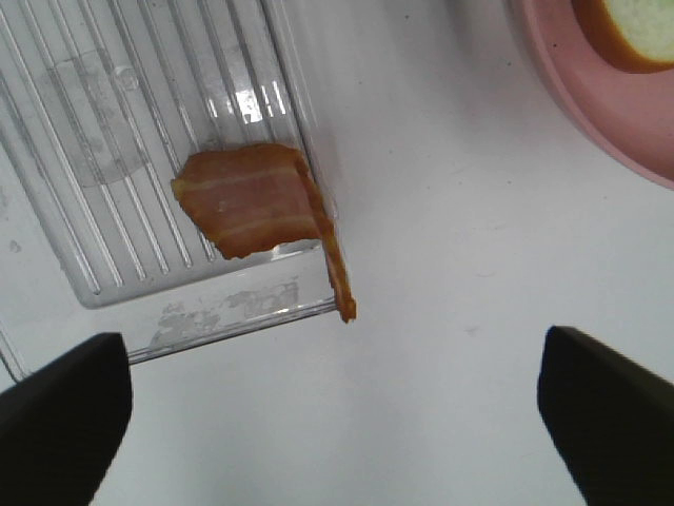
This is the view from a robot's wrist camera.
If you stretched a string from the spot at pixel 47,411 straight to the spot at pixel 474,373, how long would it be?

about 21.8 cm

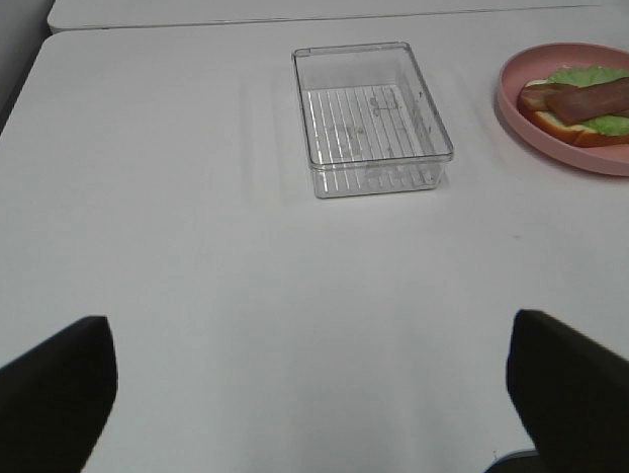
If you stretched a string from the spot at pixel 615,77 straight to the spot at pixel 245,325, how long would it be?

about 48.6 cm

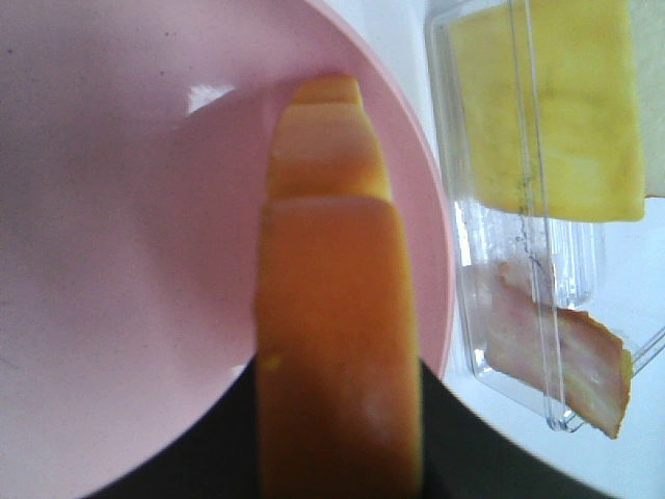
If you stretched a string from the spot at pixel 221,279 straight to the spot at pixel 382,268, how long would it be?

about 11.3 cm

